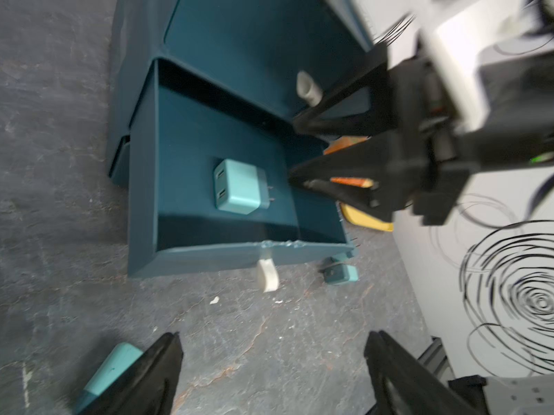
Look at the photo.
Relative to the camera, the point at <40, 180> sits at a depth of 0.19 m.
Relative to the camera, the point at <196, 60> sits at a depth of 0.14 m.
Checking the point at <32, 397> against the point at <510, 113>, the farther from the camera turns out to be the point at <32, 397>.
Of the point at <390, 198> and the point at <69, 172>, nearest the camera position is the point at <390, 198>.
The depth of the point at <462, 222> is 0.66 m.
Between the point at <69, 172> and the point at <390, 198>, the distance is 0.27 m.
